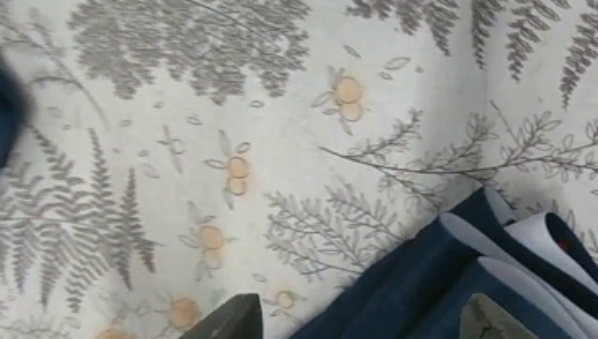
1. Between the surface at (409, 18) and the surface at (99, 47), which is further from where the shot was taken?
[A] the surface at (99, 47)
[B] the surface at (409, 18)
A
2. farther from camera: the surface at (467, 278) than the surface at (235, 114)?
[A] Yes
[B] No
B
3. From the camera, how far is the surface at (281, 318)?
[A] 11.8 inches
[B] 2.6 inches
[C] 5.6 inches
A
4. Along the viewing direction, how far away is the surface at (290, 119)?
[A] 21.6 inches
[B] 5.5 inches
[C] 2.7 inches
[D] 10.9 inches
D
